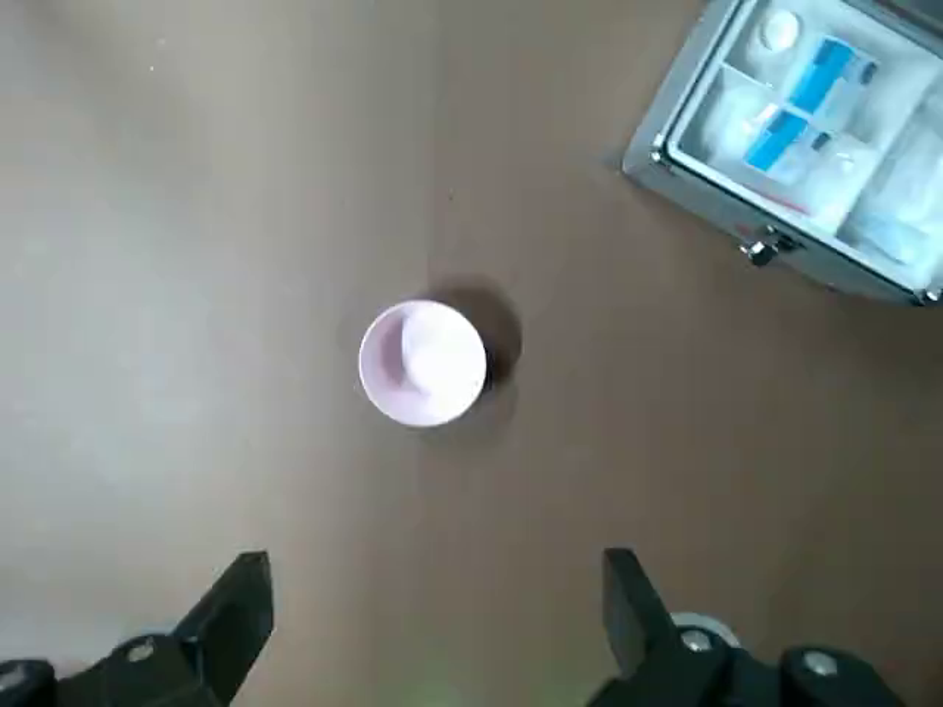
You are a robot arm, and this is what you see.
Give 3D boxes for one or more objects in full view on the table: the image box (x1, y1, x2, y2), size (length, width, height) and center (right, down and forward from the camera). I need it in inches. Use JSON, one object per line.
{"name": "white cup", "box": [360, 300, 488, 427], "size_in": [4.6, 4.5, 1.3], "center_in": [-1.8, 0.4, 22.2]}

